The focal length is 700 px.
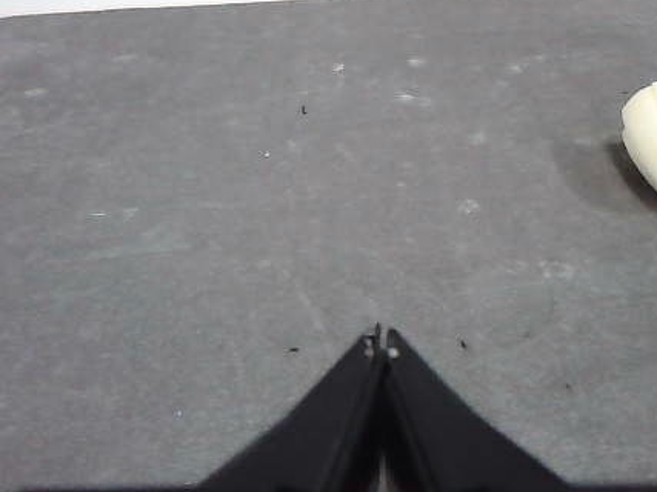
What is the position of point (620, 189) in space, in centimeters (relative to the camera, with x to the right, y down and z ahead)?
(16.6, -3.2, 38.5)

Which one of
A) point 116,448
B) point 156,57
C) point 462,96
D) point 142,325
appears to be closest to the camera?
point 116,448

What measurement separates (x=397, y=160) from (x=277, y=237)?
10.3 cm

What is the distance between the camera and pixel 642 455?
244mm

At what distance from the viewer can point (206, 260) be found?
357 millimetres

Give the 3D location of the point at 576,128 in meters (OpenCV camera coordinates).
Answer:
(0.164, -0.078, 0.449)

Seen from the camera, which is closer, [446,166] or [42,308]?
[42,308]

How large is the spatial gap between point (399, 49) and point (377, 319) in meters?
0.339

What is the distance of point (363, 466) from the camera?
0.109m

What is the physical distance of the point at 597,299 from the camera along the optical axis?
1.023 ft

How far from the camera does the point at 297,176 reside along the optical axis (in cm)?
42.2

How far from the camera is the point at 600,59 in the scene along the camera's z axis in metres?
0.543

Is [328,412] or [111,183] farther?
[111,183]

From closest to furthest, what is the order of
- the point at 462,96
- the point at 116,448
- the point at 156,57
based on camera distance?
the point at 116,448
the point at 462,96
the point at 156,57

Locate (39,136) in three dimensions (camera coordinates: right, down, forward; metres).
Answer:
(-0.195, -0.075, 0.488)

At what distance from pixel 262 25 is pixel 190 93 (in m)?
0.160

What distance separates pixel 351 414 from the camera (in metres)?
0.098

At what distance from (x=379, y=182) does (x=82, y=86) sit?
0.278m

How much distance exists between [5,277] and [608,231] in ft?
0.996

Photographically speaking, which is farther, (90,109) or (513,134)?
(90,109)

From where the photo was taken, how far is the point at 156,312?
32.7 centimetres

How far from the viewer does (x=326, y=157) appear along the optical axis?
438 millimetres

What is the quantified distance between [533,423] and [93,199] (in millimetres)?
279
